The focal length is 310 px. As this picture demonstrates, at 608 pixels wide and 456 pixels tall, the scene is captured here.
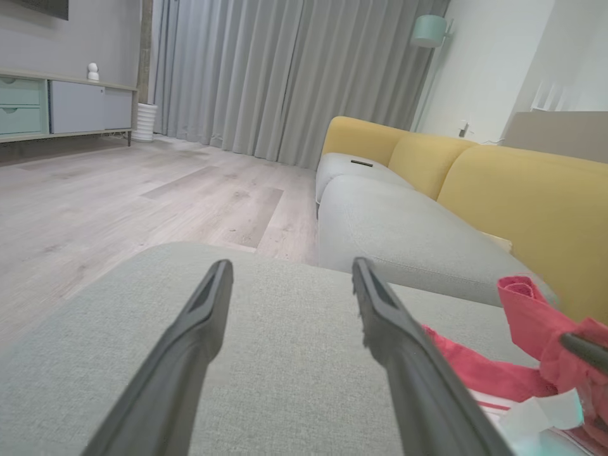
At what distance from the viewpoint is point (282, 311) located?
1.207ft

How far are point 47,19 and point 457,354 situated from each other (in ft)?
9.884

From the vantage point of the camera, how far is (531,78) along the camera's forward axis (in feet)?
5.713

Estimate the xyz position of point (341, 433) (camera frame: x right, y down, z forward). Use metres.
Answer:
(0.030, 0.164, 0.238)

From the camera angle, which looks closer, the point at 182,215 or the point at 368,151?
the point at 182,215

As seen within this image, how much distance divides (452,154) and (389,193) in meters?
0.642

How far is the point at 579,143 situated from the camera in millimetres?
1290

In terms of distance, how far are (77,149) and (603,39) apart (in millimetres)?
3380

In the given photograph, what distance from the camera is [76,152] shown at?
221.5cm

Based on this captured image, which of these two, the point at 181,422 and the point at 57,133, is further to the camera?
the point at 57,133

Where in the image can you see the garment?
[538,329]

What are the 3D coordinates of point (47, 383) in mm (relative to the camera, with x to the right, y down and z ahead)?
(-205, 125, 226)

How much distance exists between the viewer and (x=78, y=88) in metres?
1.967

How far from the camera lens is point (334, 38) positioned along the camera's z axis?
3453mm

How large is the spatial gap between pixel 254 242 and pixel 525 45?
191.2 cm

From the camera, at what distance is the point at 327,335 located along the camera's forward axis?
343 mm

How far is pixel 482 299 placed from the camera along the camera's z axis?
0.731 m

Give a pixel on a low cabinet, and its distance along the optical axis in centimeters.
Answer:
(6, 107), 151.2 centimeters

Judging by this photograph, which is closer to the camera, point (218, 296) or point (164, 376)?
point (164, 376)
